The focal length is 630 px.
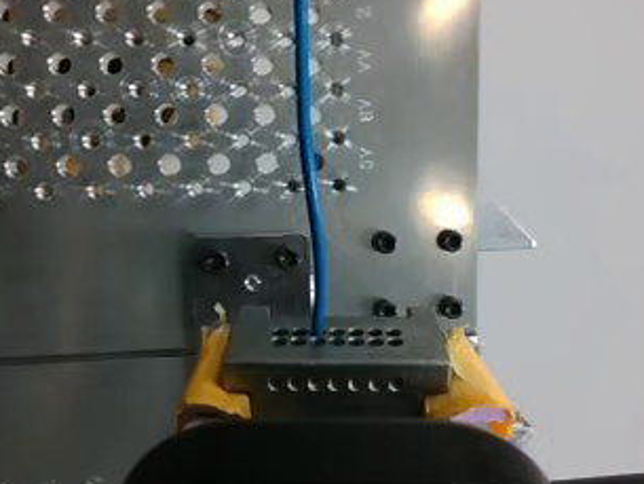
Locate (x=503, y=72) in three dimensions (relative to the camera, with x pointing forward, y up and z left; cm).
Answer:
(30.9, 8.1, -8.8)

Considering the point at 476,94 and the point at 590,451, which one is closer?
the point at 476,94

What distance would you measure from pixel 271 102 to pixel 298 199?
4.2 centimetres

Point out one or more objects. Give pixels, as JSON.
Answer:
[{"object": "connector", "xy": [332, 356]}]

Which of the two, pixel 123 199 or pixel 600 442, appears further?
pixel 600 442

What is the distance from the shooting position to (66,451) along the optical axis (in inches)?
10.74

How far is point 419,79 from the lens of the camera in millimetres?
275

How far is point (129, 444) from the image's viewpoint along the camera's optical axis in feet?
0.903

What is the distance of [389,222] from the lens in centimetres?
27.9

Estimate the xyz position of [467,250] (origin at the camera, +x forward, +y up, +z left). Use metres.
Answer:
(0.284, -0.004, -0.065)

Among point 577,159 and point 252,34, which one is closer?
point 252,34

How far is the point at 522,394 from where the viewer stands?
335 millimetres

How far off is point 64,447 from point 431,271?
0.579 feet

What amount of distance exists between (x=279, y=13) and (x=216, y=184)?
7.5 cm

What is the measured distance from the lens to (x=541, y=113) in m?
0.314

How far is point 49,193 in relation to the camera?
0.262m

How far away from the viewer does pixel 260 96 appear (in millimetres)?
268
